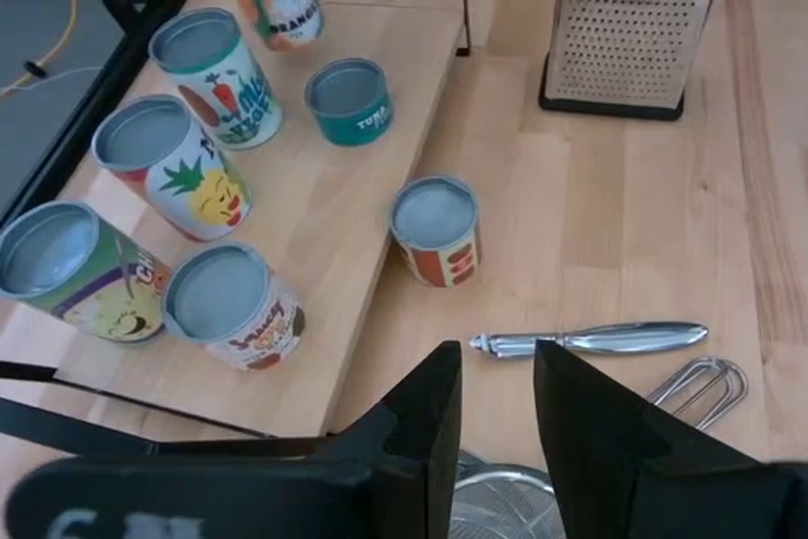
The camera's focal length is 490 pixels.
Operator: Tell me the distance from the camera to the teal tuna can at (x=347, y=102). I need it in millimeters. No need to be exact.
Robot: 379
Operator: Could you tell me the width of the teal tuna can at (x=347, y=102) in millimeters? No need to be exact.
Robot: 61
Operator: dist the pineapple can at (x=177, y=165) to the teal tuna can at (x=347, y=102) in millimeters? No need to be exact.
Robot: 138
